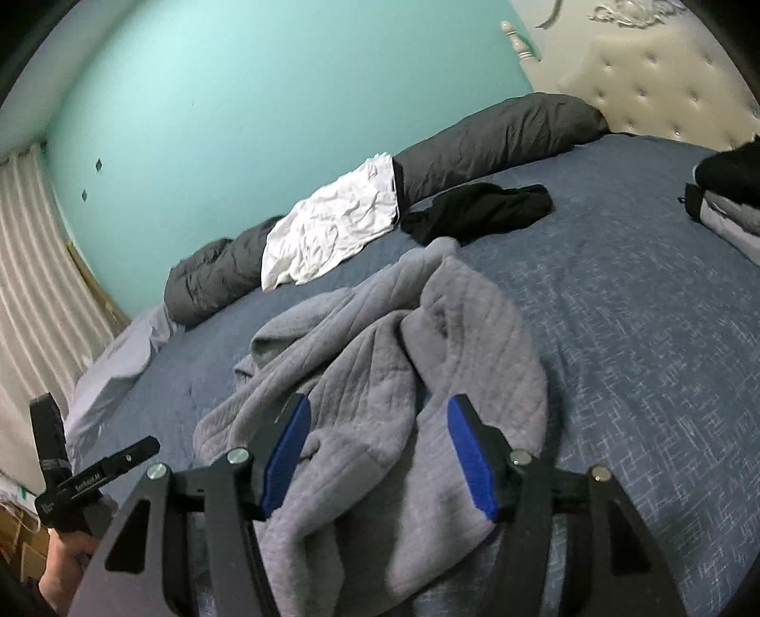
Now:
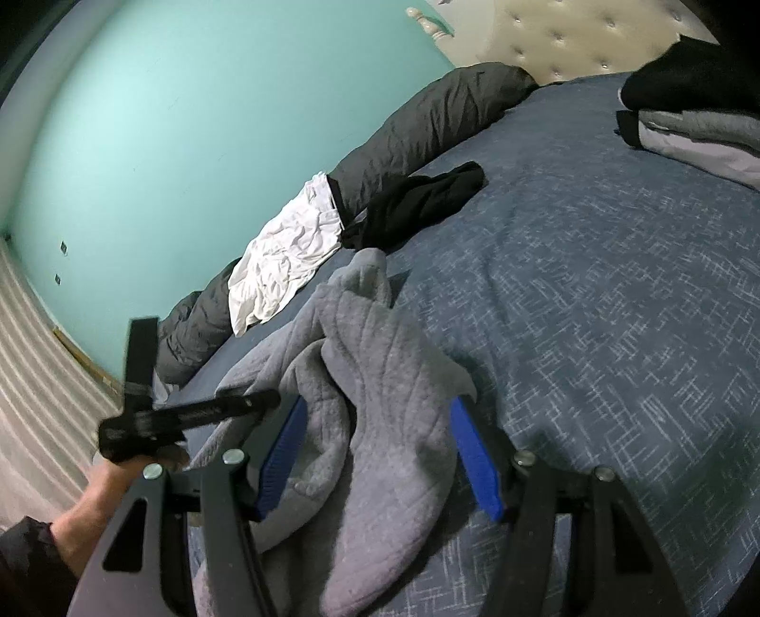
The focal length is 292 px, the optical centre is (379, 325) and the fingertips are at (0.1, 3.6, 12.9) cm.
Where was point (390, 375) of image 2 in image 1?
[510, 354]
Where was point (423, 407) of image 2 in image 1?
[533, 387]
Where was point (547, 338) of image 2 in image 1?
[609, 357]
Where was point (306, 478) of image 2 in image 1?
[374, 444]
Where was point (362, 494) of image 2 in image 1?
[429, 467]
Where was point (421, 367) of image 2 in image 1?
[534, 353]
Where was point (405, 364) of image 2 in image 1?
[523, 347]
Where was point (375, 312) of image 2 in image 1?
[501, 295]
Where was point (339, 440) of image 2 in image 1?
[408, 412]
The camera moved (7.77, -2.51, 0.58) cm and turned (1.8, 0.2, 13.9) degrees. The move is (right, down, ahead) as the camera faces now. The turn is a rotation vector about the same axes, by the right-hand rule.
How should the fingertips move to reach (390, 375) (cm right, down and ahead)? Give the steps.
Match in image 1: (510, 354)
Lens distortion: too large to triangulate
Depth ~ 16.5 cm
Right of the camera = (x - centre x) * depth / focal length = (390 - 379) * 16.5 / 292 = 0.6 cm
Down from the camera = (y - centre y) * depth / focal length = (375 - 325) * 16.5 / 292 = 2.8 cm
Offset = (right, down, depth) - fingertips = (0.6, 2.8, 16.5) - (0.1, 3.6, 12.9) = (0.5, -0.8, 3.6) cm
Would the fingertips close on that exact spot? no
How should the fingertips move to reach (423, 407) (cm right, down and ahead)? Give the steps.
Match in image 1: (533, 387)
Lens distortion: too large to triangulate
Depth ~ 15.3 cm
Right of the camera = (x - centre x) * depth / focal length = (423 - 379) * 15.3 / 292 = 2.3 cm
Down from the camera = (y - centre y) * depth / focal length = (407 - 325) * 15.3 / 292 = 4.3 cm
Offset = (right, down, depth) - fingertips = (2.3, 4.3, 15.3) - (0.1, 3.6, 12.9) = (2.2, 0.7, 2.4) cm
Would the fingertips close on that exact spot? no
